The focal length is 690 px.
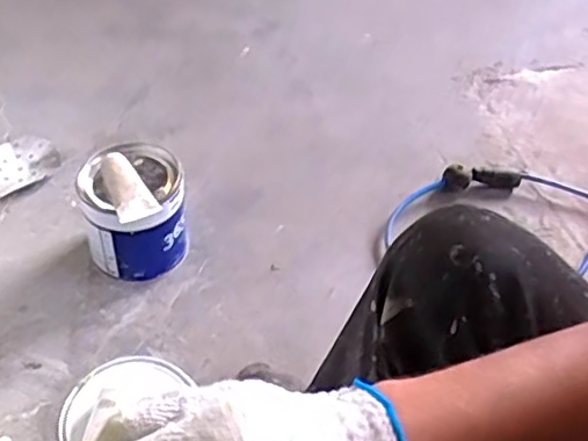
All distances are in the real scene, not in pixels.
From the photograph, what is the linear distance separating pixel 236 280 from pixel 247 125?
15.47 inches

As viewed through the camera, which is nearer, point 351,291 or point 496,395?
point 496,395

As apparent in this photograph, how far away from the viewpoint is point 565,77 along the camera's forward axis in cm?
149.2

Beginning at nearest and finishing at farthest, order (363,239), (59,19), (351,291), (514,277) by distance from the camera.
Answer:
(514,277) → (351,291) → (363,239) → (59,19)

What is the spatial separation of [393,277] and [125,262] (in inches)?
23.58

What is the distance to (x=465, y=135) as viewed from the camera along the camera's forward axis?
1.315 meters

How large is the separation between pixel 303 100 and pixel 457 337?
0.918 m

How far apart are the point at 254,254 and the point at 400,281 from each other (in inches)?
23.73

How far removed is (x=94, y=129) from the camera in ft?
4.262

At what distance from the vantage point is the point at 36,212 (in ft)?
3.718

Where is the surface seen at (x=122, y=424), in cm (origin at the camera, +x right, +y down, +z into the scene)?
(-7.2, 8.5, 29.1)

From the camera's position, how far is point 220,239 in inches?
43.55

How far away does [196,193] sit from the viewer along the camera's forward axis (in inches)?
47.42

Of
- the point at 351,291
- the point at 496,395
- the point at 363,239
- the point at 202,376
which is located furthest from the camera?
the point at 363,239

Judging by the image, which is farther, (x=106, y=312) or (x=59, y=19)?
(x=59, y=19)

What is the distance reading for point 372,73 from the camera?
4.586 feet

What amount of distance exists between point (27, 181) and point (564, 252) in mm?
910

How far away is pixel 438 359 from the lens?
48.2cm

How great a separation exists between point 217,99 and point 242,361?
569 mm

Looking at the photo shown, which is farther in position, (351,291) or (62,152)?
(62,152)

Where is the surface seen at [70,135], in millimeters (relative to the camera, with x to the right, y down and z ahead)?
(-412, -157, 1274)

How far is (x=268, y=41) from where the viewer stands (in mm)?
1520

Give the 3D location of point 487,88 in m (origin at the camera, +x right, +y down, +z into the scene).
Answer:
(0.402, -0.273, 1.441)
